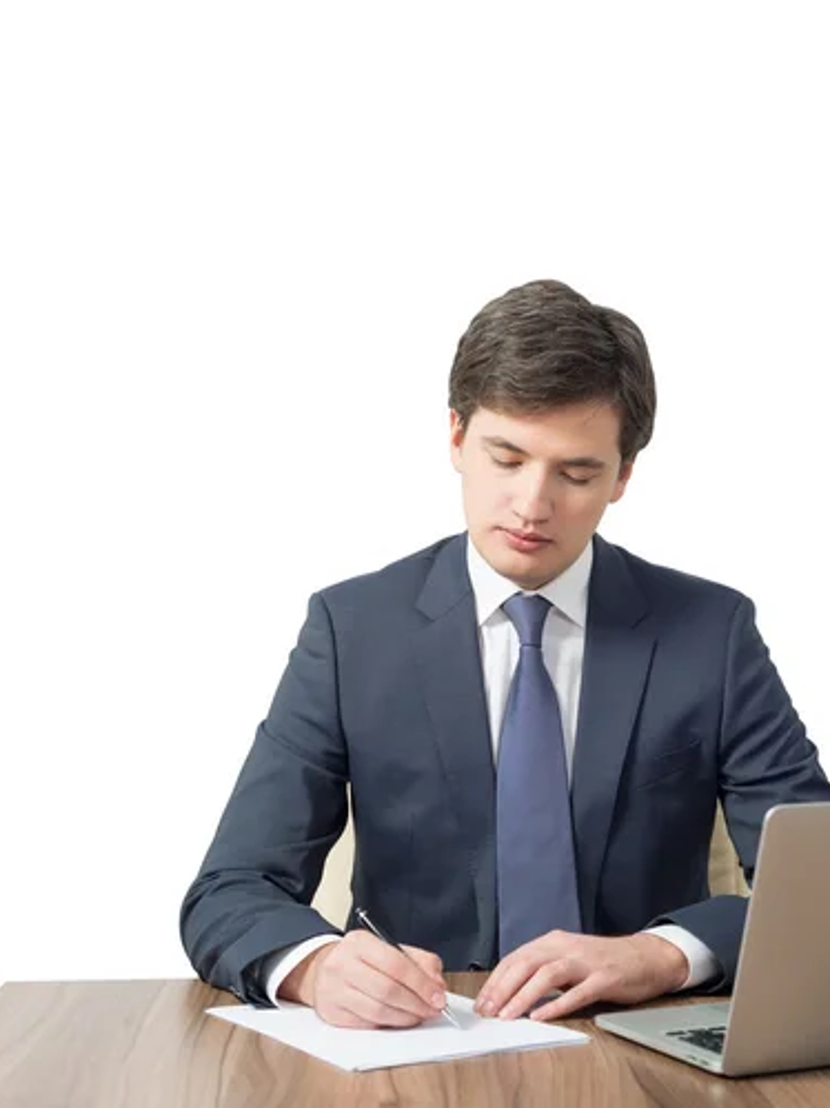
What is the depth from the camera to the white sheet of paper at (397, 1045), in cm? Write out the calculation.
Edge pixels: (207, 1009), (586, 1040)
Actual span across the view ~ 39.1 cm
Span in pixels = sqrt((586 - 207)**2 + (1040 - 1009)**2) = 380 px
Focal length ~ 1950 px
Depth = focal length * actual span / span in pixels = 1950 * 39.1 / 380 = 200.6 cm
